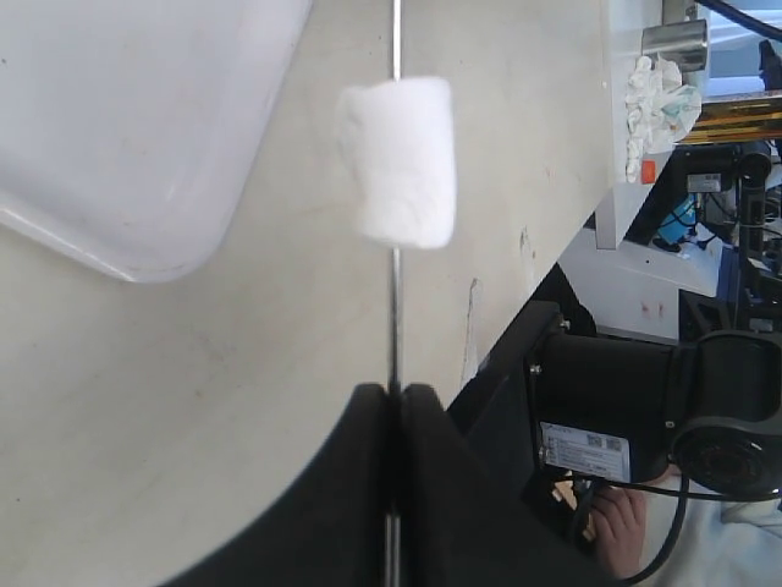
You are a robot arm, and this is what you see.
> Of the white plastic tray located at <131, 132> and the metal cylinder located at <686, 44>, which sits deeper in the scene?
The metal cylinder.
